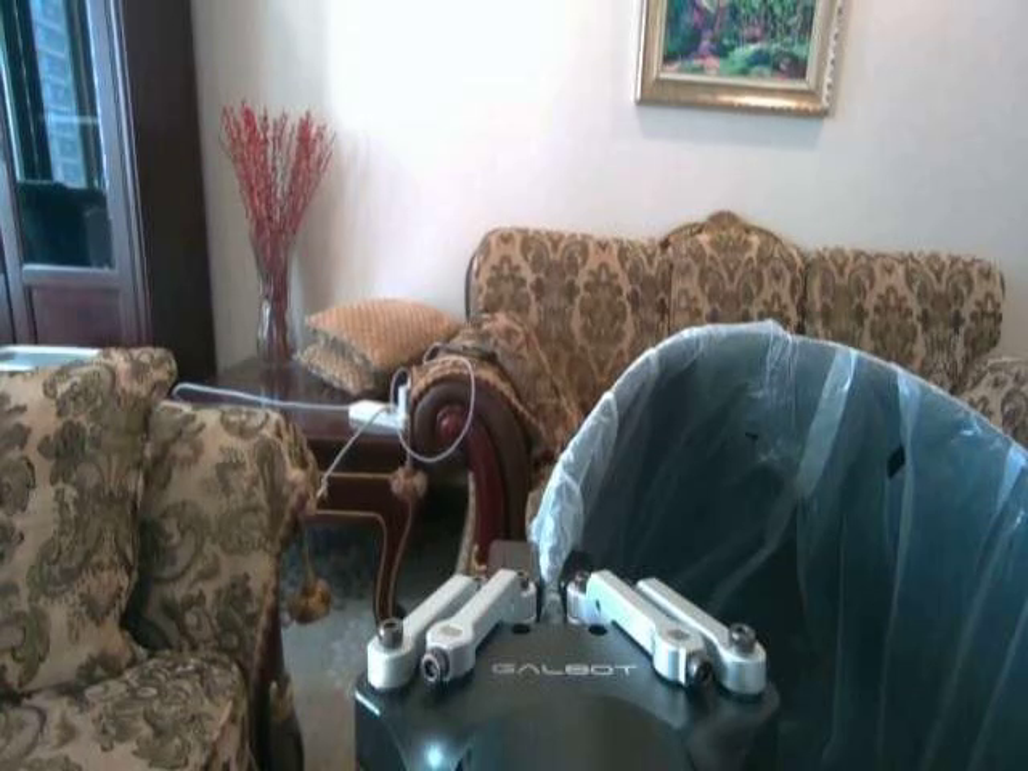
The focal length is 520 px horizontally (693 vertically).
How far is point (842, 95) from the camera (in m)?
2.18
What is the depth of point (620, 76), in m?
2.16
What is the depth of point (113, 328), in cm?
188.1
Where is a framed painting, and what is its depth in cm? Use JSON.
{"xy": [736, 55], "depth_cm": 214.7}
